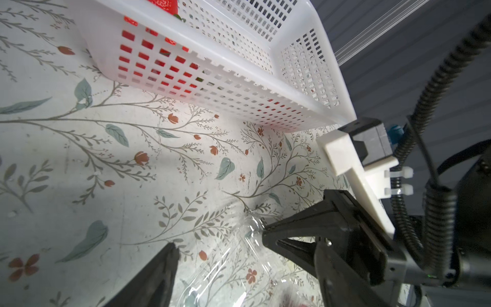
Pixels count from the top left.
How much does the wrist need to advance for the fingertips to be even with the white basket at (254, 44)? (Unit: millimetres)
340 mm
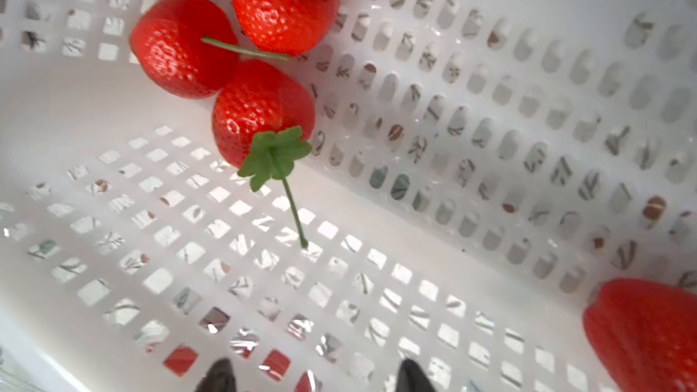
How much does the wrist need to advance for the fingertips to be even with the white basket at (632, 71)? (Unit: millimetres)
74 mm
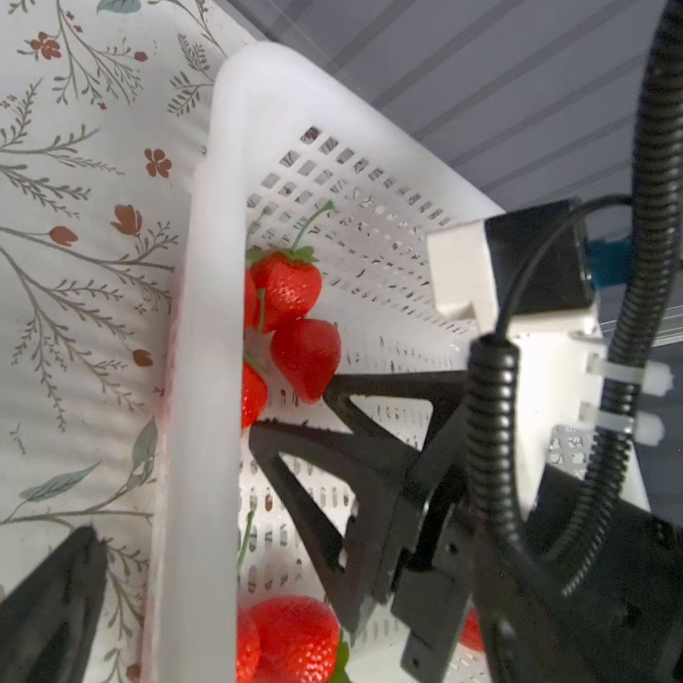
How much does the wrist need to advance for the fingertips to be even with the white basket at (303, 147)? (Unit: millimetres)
148 mm
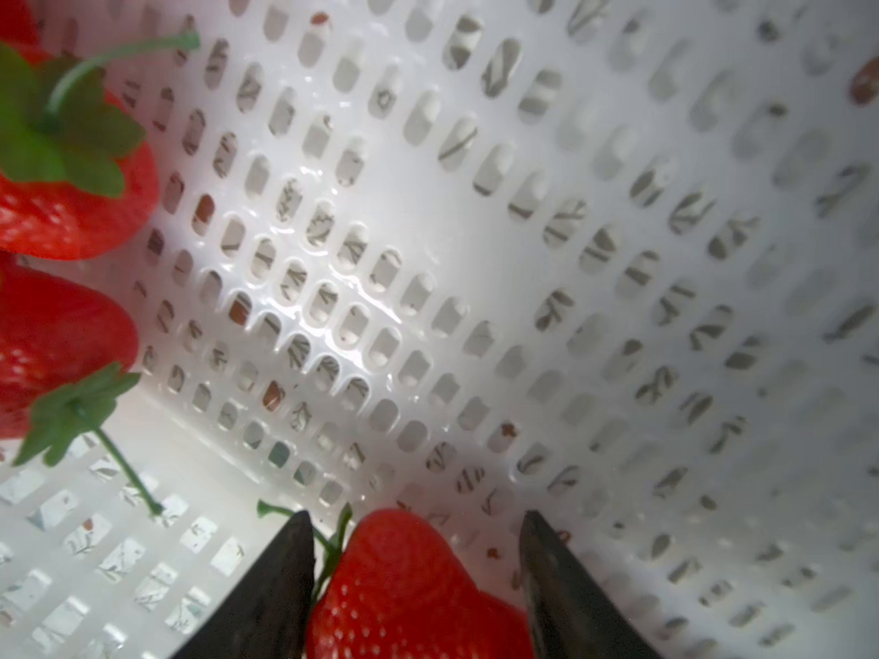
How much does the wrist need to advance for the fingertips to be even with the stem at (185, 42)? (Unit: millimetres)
40 mm
